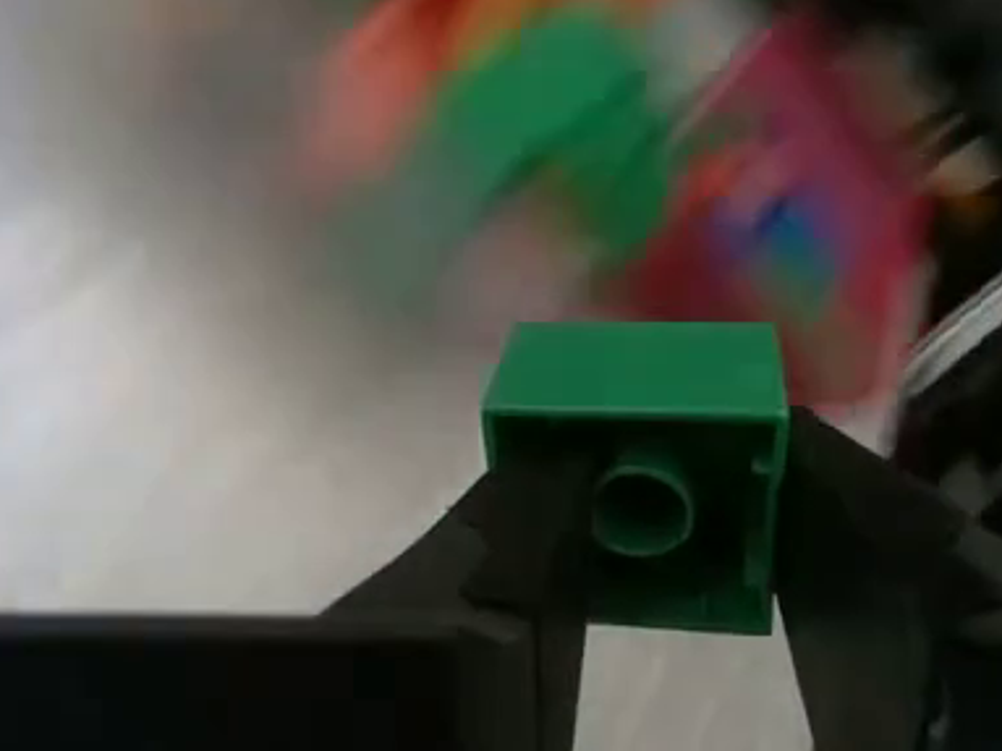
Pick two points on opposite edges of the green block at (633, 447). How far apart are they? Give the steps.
True span ≈ 3.4 cm
Edge pixels: (630, 624), (636, 323)
Apparent span = sqrt((636 - 630)^2 + (624 - 323)^2) = 301 px
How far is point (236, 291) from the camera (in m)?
0.23
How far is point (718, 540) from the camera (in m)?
0.10
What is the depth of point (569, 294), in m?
0.32
